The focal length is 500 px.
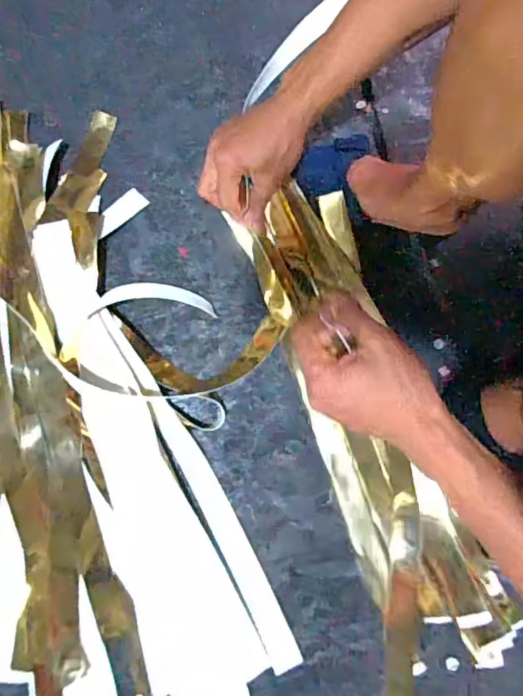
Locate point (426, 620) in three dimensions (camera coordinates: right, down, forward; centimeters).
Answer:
(16.2, 25.9, 55.2)

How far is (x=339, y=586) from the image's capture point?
21.98 inches

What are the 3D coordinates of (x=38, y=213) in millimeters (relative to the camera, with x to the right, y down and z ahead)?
(-228, -141, 494)

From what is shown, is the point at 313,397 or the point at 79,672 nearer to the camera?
the point at 313,397

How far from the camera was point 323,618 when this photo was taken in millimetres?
558

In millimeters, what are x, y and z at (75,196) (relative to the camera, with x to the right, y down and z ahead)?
(-203, -170, 525)

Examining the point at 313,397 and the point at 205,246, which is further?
the point at 205,246

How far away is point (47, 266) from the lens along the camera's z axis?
0.495 m

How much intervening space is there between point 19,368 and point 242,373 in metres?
0.220

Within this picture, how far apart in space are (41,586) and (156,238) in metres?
0.347

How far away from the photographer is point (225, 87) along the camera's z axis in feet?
1.790

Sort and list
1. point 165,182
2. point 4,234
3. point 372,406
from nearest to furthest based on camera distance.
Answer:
point 372,406, point 4,234, point 165,182

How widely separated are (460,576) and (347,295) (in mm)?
290

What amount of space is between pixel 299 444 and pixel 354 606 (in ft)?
0.529

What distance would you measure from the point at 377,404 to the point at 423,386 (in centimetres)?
3.4

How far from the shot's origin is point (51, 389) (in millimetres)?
501

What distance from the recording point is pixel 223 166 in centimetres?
44.6

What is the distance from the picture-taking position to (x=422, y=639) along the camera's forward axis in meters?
0.556

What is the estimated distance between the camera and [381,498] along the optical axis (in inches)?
21.77

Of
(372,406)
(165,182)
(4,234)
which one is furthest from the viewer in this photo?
(165,182)

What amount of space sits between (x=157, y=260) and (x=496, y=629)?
48.3 centimetres

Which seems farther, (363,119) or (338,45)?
(363,119)

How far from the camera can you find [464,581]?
0.529 m
